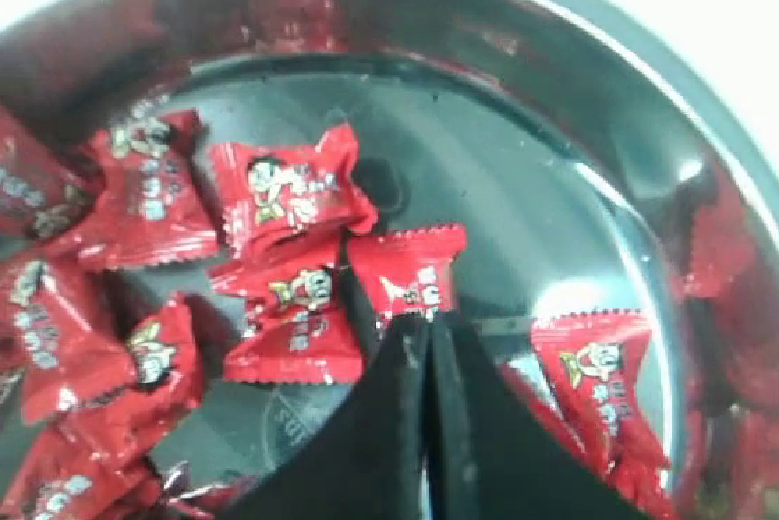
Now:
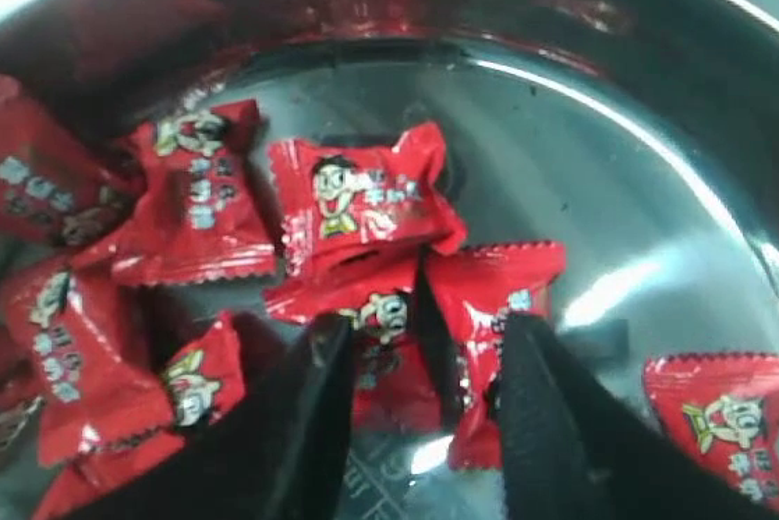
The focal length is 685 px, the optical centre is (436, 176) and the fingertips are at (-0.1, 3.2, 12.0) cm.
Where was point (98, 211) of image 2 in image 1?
[64, 207]
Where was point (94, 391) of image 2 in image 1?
[69, 357]
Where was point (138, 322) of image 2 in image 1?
[104, 299]
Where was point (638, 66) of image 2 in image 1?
[522, 76]
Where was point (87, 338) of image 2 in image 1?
[60, 313]
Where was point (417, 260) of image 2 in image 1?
[339, 239]
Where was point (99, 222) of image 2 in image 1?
[66, 216]
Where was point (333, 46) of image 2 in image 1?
[266, 60]
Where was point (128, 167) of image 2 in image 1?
[89, 169]
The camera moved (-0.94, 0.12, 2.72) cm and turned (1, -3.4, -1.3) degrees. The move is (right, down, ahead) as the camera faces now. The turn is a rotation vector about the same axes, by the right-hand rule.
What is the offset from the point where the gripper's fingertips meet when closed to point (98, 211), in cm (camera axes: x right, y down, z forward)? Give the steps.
Match in image 1: (64, 207)
Lens distortion: small, but the point shifts too little to triangulate reliably
Depth by eye ≈ 13.0 cm
Right of the camera = (x - centre x) · depth / focal length = (98 - 436) · 13.0 / 685 = -6.4 cm
Down from the camera = (y - centre y) · depth / focal length = (211 - 176) · 13.0 / 685 = 0.7 cm
Offset = (right, down, depth) - fingertips = (-6.4, 0.7, 13.0) - (-0.1, 3.2, 12.0) = (-6.3, -2.5, 1.0) cm
Would closing now pinch that exact spot? no
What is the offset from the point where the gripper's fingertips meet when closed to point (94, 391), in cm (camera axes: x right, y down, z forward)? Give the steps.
Match in image 1: (69, 357)
Lens distortion: small
Without the rotation = (69, 357) rotated by (-1, 3.4, 1.3) degrees = (114, 357)
Disparity in y = 357 - 391 = -34 px
Pixels from centre = 357 - 176 = 181 px
Depth = (focal length · move down - pixels from centre · move ahead) / disparity = (685 · 0.12 - 181 · 2.72) / (-34) = (82.2 - 492.32) / (-34) = -410.12 / (-34) = 12.1 cm
Right of the camera = (x - centre x) · depth / focal length = (94 - 436) · 12.1 / 685 = -6.0 cm
Down from the camera = (y - centre y) · depth / focal length = (391 - 176) · 12.1 / 685 = 3.8 cm
Offset = (right, down, depth) - fingertips = (-6.0, 3.8, 12.1) - (-0.1, 3.2, 12.0) = (-5.9, 0.6, 0.1) cm
Would closing now pinch that exact spot? no
